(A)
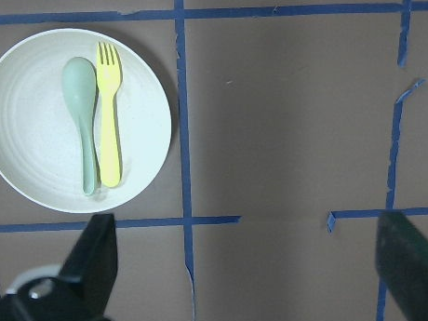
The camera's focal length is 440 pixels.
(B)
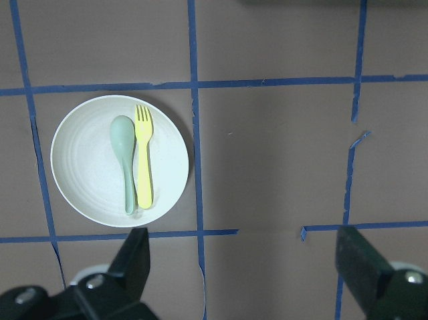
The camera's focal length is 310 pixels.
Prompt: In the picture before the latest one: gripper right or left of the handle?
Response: right

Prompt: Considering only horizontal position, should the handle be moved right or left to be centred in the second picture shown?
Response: right

